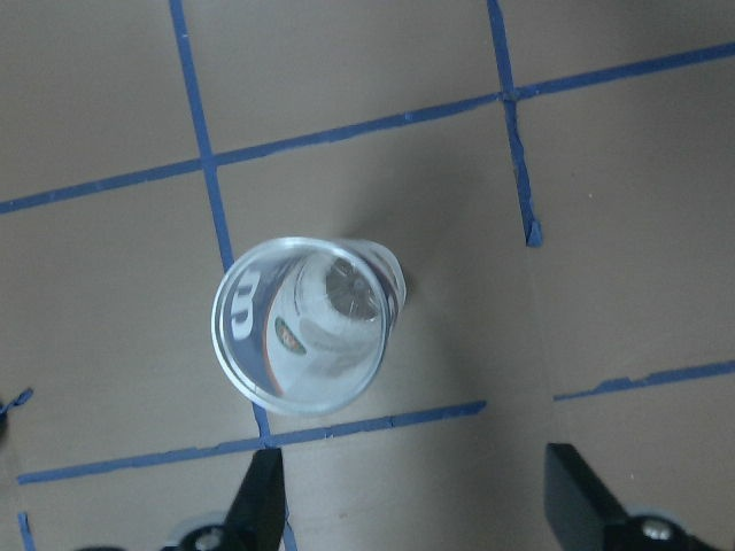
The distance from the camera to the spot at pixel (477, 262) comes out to 42.0 centimeters.
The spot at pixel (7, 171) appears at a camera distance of 45.0 centimeters.
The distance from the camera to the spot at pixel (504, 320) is 42.2 centimeters.
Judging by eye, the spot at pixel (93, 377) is 45.8 centimeters from the camera.
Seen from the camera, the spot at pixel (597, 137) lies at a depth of 40.4 centimeters.
